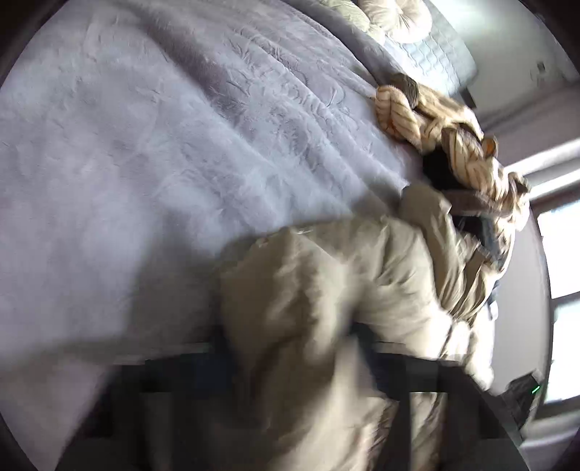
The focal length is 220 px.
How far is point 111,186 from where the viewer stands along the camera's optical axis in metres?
0.093

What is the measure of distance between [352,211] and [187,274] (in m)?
0.150

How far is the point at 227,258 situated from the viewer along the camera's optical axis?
12.8 centimetres

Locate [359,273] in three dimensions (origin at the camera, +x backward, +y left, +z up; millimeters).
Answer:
(-123, -40, -15)

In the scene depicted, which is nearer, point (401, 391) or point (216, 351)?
point (401, 391)

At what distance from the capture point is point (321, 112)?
21.1 centimetres

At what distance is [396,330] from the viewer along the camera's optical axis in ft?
0.383

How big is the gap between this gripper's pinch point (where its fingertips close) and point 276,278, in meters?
0.046

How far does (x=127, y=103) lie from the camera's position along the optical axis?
0.330ft

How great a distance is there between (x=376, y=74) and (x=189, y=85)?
1.611 feet

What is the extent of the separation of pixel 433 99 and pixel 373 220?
0.454 metres

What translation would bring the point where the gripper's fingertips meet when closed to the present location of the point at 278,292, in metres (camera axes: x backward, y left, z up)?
(0.043, 0.004, 0.017)

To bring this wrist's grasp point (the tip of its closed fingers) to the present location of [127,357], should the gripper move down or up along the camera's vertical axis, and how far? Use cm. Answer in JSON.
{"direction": "down", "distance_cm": 2.1}

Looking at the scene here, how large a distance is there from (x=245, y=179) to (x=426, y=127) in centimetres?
40.2

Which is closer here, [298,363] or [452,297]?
[298,363]

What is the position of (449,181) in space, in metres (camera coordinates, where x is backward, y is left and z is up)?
(-0.305, -0.278, 0.114)

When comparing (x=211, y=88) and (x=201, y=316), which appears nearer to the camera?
(x=201, y=316)

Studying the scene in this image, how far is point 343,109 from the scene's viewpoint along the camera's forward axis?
0.808 feet

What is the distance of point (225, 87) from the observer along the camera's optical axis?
0.484ft

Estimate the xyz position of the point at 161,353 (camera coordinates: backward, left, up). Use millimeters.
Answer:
(-92, 66, -55)

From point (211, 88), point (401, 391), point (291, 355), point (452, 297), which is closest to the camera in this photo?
point (401, 391)

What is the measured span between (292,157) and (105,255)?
0.152 m

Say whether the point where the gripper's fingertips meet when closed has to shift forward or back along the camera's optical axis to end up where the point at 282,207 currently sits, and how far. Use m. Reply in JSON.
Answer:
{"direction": "forward", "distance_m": 0.028}

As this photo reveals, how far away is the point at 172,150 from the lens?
118mm

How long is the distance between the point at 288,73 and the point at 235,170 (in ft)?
0.533

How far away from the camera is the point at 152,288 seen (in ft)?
0.323

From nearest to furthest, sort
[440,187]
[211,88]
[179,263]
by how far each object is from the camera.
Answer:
[179,263]
[211,88]
[440,187]
